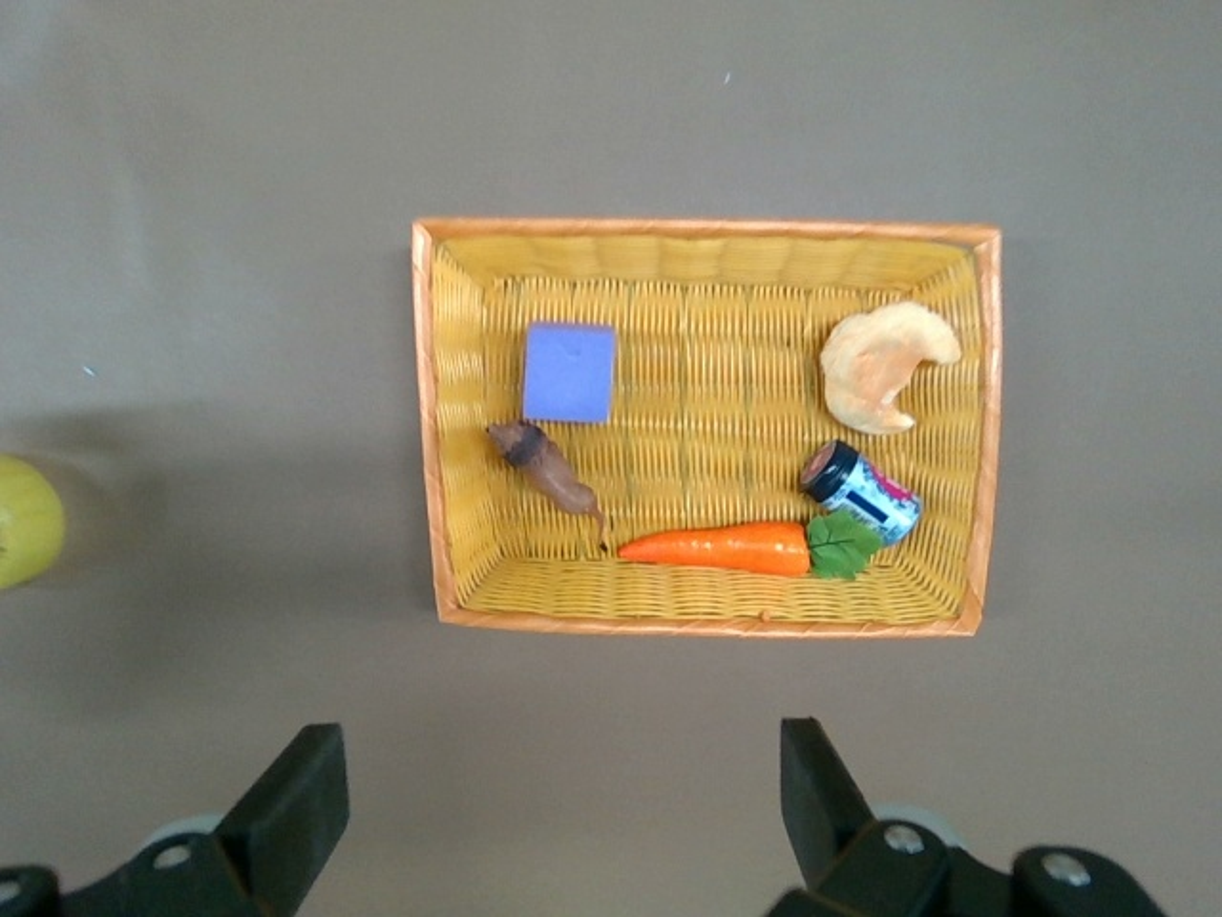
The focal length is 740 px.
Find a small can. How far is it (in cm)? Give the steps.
Location: (837, 476)
Endpoints: (812, 458), (908, 530)
Span in pixels = √((908 − 812)² + (530 − 458)²) = 120 px
Real span ≈ 8.5 cm
Distance = focal length × real span ÷ span in pixels = 740 × 8.5 ÷ 120 = 52.4 cm
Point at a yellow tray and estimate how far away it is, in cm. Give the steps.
Location: (722, 310)
Endpoints: (422, 425), (997, 431)
Span in pixels = √((997 − 422)² + (431 − 425)²) = 575 px
Real span ≈ 39.3 cm
Distance = focal length × real span ÷ span in pixels = 740 × 39.3 ÷ 575 = 50.6 cm
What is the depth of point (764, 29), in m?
0.53
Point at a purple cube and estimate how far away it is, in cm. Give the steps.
Location: (569, 358)
Endpoints: (566, 421), (571, 324)
Span in pixels = √((571 − 566)² + (421 − 324)²) = 97 px
Real span ≈ 6.6 cm
Distance = focal length × real span ÷ span in pixels = 740 × 6.6 ÷ 97 = 50.4 cm
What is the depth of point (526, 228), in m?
0.48
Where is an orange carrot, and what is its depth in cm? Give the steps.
Location: (753, 545)
Endpoints: (621, 549), (808, 549)
Span in pixels = 808 − 621 = 187 px
Real span ≈ 14.0 cm
Distance = focal length × real span ÷ span in pixels = 740 × 14.0 ÷ 187 = 55.4 cm
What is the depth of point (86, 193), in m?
0.56
